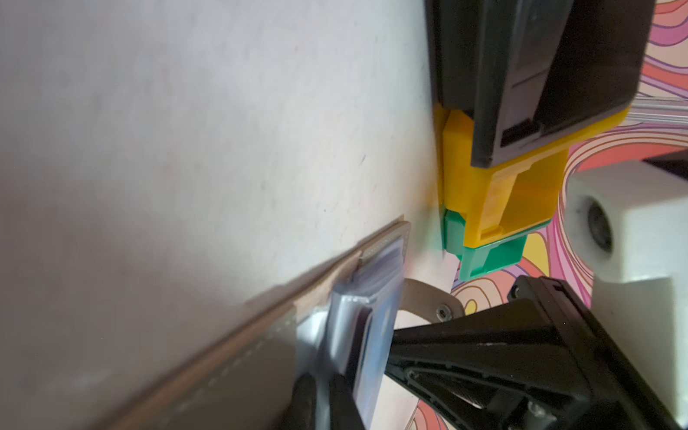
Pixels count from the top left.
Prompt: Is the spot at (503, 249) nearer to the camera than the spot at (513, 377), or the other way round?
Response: The spot at (513, 377) is closer to the camera.

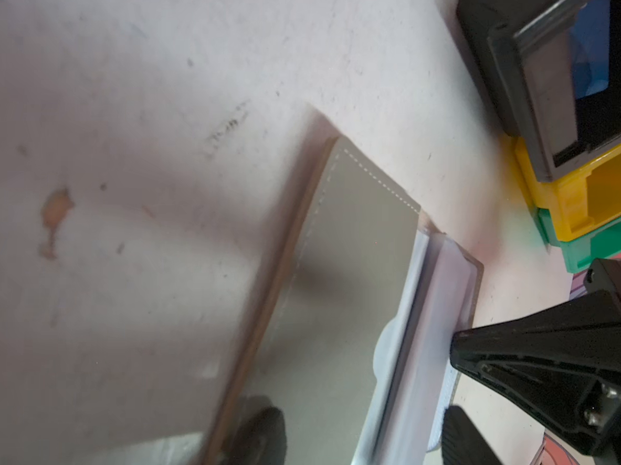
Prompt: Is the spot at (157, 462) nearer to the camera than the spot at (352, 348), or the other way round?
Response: The spot at (157, 462) is closer to the camera.

